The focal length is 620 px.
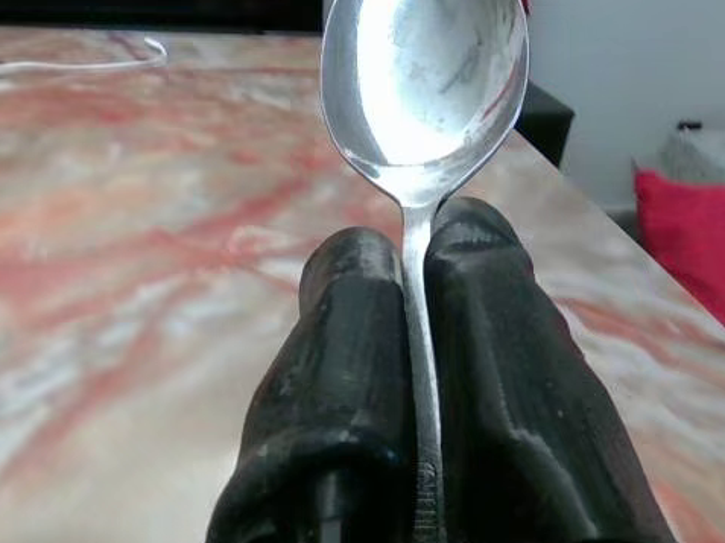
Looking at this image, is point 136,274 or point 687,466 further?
point 136,274

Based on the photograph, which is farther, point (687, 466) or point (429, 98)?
point (687, 466)

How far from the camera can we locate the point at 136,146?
16.87 inches

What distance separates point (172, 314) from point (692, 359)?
9.78 inches

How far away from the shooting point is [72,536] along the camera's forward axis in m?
0.189

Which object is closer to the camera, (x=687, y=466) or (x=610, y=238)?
(x=687, y=466)

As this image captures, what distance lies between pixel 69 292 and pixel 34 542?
131mm

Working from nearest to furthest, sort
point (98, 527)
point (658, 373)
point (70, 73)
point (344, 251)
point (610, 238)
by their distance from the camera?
1. point (344, 251)
2. point (98, 527)
3. point (658, 373)
4. point (610, 238)
5. point (70, 73)

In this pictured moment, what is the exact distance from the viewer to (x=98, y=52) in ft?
2.007

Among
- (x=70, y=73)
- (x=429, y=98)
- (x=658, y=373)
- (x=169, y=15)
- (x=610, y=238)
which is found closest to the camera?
(x=429, y=98)

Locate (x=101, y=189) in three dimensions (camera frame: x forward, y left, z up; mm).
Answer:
(374, 156, 49)

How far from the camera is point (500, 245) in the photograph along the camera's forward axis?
86mm

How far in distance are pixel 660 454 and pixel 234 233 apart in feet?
0.777

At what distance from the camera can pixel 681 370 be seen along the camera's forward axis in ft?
0.920

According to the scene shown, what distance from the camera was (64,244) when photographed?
0.323m

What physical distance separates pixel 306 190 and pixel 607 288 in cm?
19.1

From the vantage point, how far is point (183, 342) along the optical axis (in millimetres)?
265

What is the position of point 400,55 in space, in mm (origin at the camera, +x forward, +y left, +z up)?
(122, -8, 43)

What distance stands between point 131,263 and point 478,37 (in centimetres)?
24.1

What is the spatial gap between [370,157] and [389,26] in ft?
0.086

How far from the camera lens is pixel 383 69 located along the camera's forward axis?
123 mm

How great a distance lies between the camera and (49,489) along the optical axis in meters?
0.202

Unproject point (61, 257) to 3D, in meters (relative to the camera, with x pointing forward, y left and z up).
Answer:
(0.312, 0.151, 0.007)
